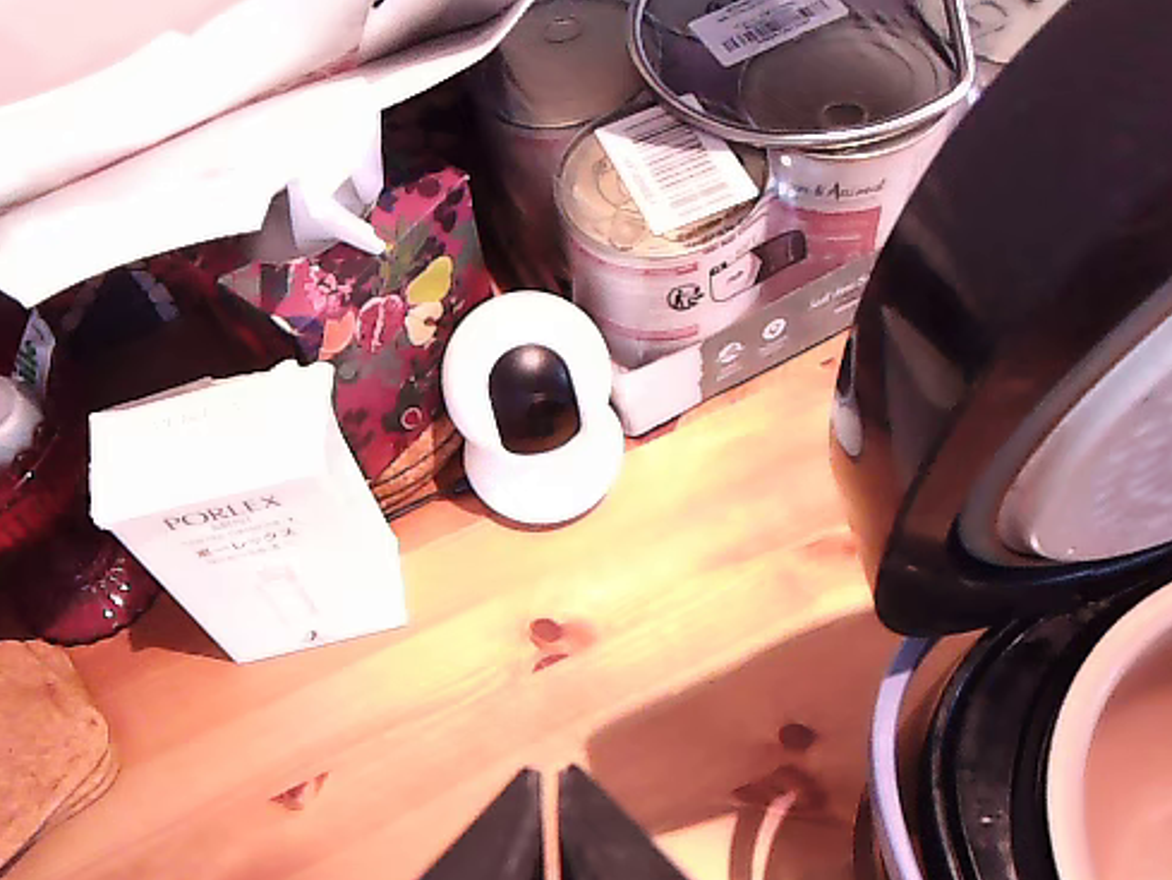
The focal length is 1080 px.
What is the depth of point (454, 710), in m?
0.56
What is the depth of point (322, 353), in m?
0.53
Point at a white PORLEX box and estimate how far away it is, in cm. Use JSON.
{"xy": [226, 480], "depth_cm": 46.0}
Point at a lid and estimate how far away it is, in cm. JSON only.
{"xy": [775, 61], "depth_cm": 57.6}
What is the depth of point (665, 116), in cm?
57.0
